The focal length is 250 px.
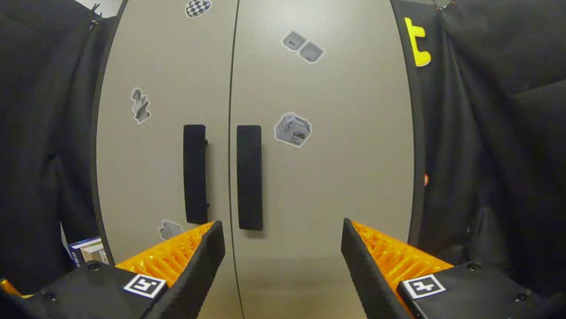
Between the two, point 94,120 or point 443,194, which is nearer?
point 94,120

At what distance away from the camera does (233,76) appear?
33.6 cm

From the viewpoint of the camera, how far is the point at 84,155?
54.9cm

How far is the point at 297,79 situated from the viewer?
326 mm

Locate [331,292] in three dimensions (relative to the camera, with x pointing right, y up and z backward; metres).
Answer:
(0.075, -0.248, -0.336)

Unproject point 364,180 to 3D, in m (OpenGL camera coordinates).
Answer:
(0.112, -0.036, -0.323)

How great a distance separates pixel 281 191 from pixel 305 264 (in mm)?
135

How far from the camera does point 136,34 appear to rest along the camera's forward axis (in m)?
0.35

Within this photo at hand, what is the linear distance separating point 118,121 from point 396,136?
1.527ft

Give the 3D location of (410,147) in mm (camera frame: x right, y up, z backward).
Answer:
(182, 14, -314)

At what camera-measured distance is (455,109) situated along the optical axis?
655 mm

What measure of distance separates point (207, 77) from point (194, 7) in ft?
0.57

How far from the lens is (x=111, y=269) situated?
7.8cm

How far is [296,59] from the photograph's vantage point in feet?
1.07

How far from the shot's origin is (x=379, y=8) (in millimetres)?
305

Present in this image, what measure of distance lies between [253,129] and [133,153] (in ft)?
0.76

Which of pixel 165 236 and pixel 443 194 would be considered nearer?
pixel 165 236

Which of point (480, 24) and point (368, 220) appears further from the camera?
point (480, 24)

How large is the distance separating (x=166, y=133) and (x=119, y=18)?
338 mm

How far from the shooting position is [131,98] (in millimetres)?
367

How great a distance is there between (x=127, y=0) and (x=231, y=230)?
1.913ft
